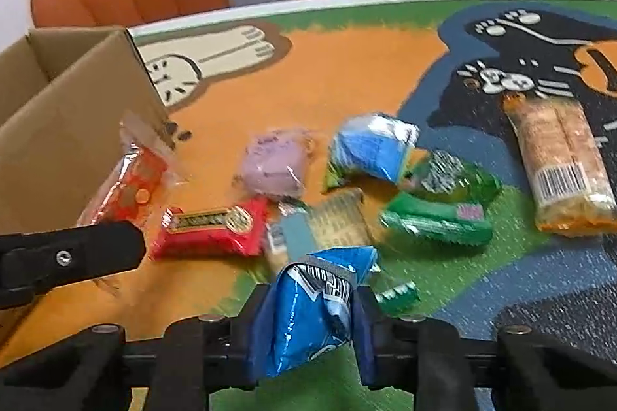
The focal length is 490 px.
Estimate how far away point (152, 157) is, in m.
0.192
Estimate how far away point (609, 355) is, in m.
0.166
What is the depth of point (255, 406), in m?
0.192
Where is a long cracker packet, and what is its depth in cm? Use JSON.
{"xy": [571, 189], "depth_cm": 20.6}
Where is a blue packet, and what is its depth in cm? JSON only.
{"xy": [375, 145], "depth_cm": 26.1}
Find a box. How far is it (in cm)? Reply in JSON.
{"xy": [19, 153], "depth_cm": 24.1}
